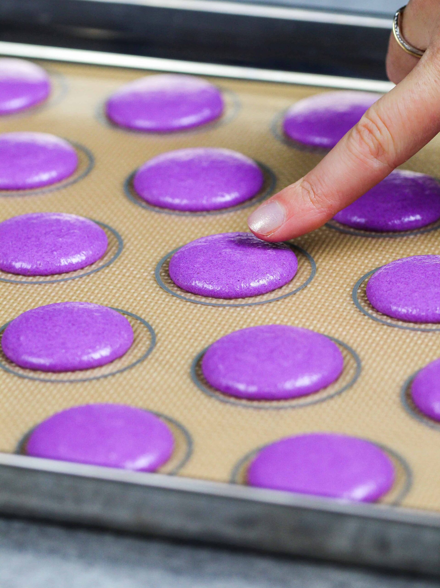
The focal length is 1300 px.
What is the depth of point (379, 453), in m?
0.331
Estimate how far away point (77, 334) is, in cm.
37.0
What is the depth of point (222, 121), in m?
0.504
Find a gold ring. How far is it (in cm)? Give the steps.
Position in the image: (400, 36)
Opposite edges: (394, 15), (418, 58)
Size in the image = sqrt((418 - 394)**2 + (58 - 15)**2) = 49 px
True size ~ 1.7 cm
Depth = focal length * true size / size in the image = 1300 * 1.7 / 49 = 45.1 cm
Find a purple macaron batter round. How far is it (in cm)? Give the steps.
Position in the image: (104, 437)
Opposite edges: (30, 434), (173, 440)
Size in the image = sqrt((173 - 30)**2 + (440 - 434)**2) = 143 px
True size ~ 3.7 cm
Depth = focal length * true size / size in the image = 1300 * 3.7 / 143 = 33.6 cm
